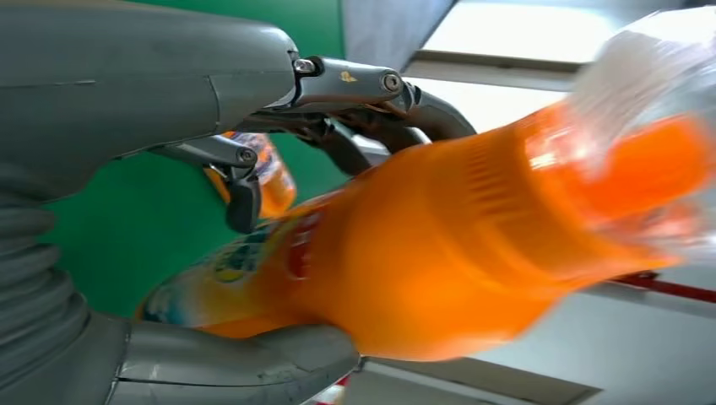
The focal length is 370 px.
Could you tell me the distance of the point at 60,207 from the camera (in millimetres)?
228
